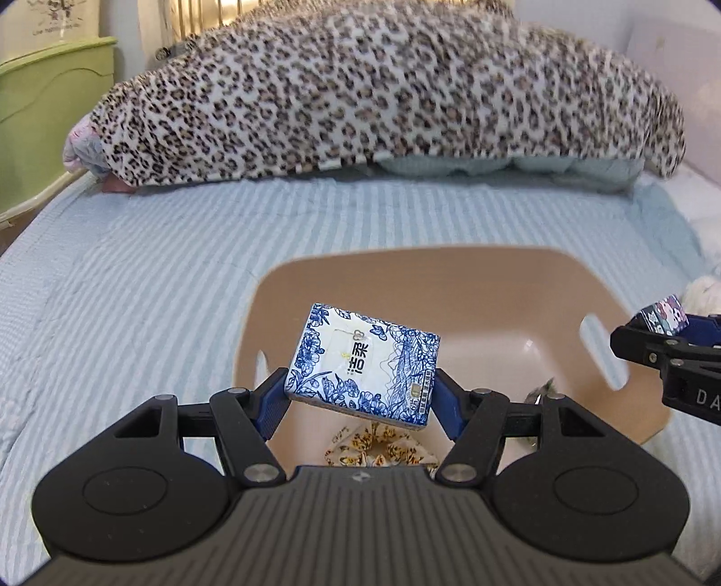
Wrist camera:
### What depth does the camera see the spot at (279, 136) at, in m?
I'd estimate 0.553 meters.

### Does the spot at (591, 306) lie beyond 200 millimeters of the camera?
Yes

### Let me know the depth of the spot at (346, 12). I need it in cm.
Depth: 50.7 centimeters.

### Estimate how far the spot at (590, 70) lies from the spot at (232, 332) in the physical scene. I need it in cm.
approx 78.3 centimeters

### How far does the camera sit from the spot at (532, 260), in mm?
Roughly 286 millimeters from the viewpoint.

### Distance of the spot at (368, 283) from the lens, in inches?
I'd say 11.1 inches.

